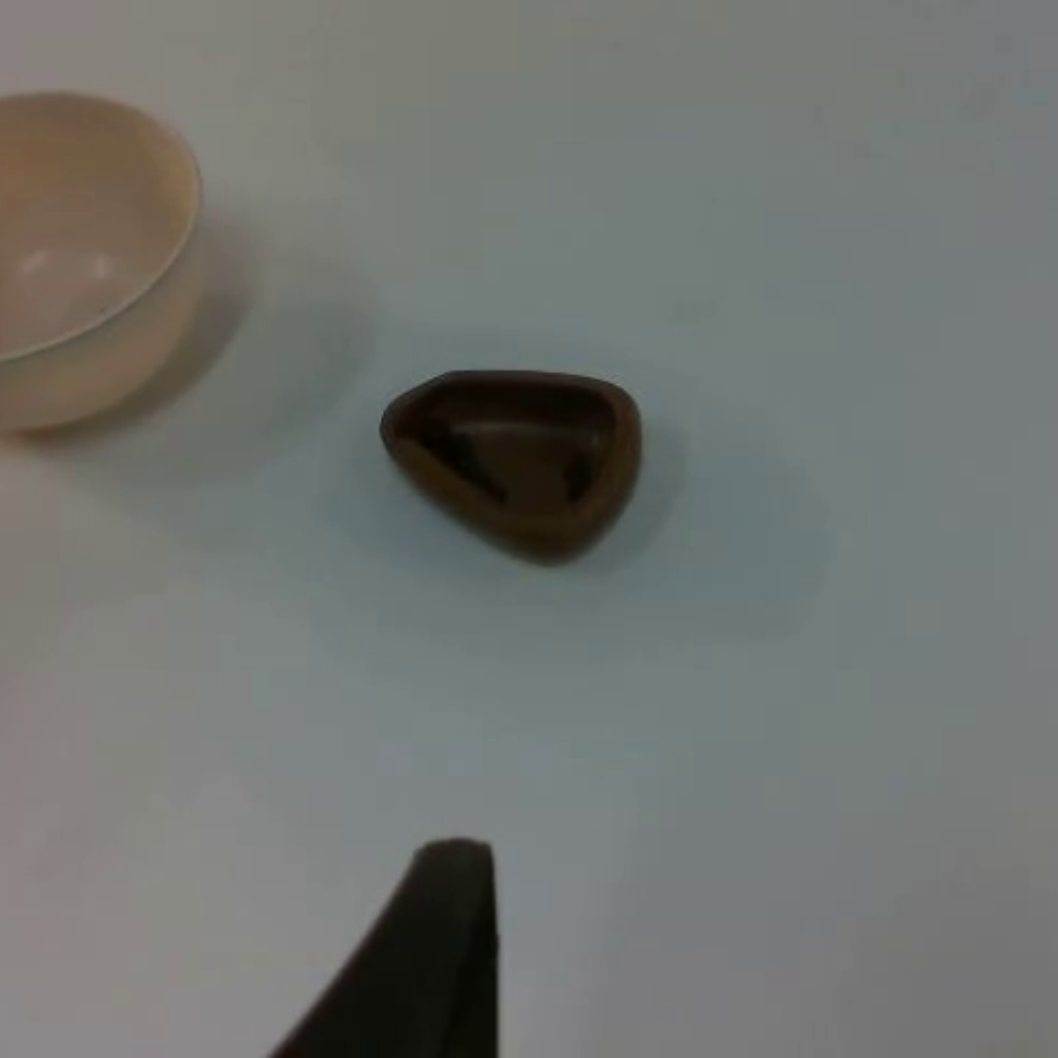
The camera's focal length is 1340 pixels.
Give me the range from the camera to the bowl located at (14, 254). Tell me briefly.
The depth of the bowl located at (14, 254) is 54.9 cm.
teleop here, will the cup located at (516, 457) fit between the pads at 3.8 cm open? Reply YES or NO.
NO
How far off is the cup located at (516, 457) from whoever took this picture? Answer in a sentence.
Measured from the camera, the cup located at (516, 457) is 49.0 cm away.
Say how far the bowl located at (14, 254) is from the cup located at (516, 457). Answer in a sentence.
The straight-line distance between the bowl located at (14, 254) and the cup located at (516, 457) is 23.0 cm.
